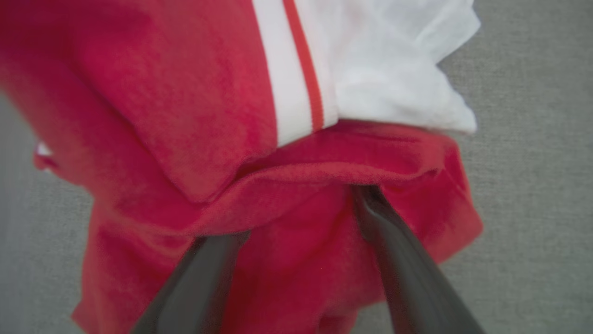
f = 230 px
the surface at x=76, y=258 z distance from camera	0.117 m
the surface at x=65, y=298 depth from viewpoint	0.113 m
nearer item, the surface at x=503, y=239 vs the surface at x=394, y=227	the surface at x=394, y=227
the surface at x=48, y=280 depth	0.116 m
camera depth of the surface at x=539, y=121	0.102 m
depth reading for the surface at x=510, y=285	0.091 m
